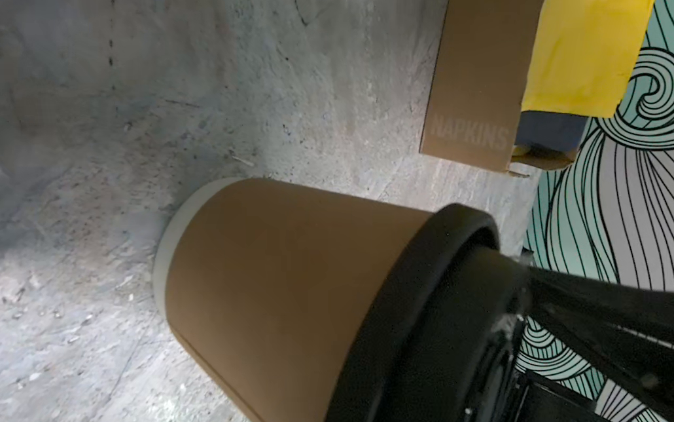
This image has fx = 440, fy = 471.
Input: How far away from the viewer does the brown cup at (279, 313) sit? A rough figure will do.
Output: about 11 centimetres
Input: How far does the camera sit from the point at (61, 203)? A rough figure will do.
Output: about 12 centimetres
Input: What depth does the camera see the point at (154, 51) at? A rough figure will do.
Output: about 13 centimetres
